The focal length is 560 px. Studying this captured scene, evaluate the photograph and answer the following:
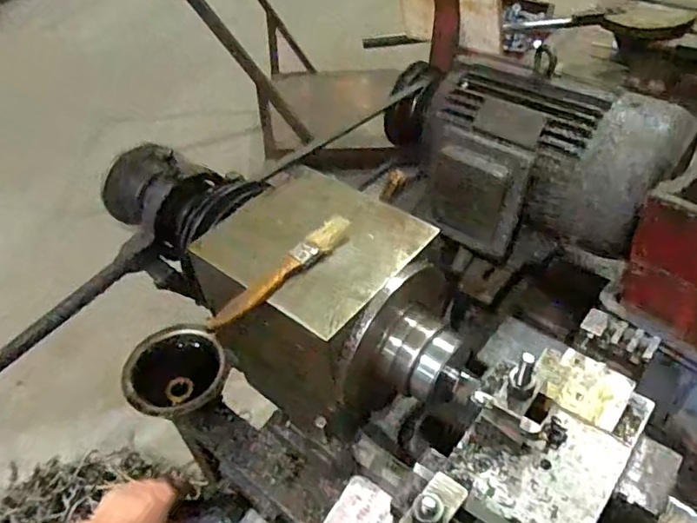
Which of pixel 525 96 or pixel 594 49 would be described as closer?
pixel 525 96

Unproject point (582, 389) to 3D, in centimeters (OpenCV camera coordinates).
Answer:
(22.1, 12.1, 53.0)

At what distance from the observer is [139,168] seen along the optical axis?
2.130 ft

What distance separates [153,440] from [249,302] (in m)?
1.35

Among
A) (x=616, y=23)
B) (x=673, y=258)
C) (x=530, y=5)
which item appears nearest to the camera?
(x=673, y=258)

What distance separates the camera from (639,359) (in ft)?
1.76

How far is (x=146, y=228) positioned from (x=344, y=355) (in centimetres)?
30.5

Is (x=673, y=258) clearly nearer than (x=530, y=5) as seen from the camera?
Yes

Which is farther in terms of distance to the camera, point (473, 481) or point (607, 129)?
point (607, 129)

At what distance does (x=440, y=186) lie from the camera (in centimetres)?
69.4

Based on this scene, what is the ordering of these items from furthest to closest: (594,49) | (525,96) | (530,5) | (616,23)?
1. (530,5)
2. (594,49)
3. (616,23)
4. (525,96)

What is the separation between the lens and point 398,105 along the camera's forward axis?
811 mm

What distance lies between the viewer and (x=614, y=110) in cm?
62.8

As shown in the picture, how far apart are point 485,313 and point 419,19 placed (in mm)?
559

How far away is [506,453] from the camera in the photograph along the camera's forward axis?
453 mm

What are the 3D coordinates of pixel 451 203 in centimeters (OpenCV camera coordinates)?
(12.5, -7.0, 68.2)

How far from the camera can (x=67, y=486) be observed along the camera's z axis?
50.74 inches

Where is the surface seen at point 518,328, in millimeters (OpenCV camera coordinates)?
(336, 133, 1109)

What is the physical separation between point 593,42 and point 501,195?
1029mm

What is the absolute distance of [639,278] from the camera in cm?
60.1

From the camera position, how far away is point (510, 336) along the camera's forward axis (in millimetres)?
1094

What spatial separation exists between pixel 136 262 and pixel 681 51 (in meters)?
1.09

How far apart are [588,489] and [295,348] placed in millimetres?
255
